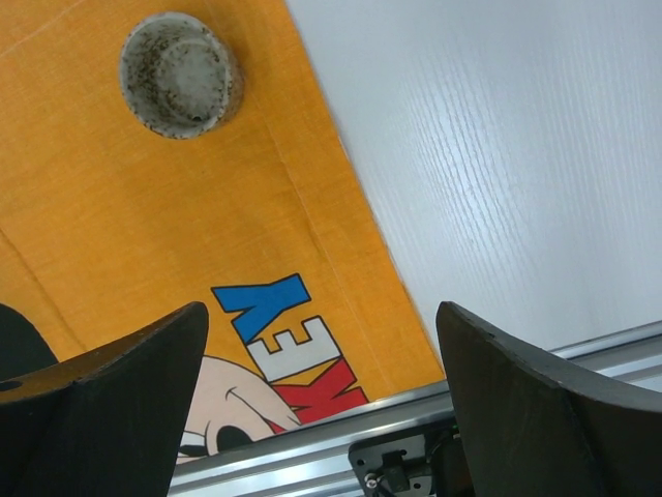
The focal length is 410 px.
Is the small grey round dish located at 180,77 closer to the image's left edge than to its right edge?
yes
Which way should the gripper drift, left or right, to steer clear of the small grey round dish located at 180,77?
right
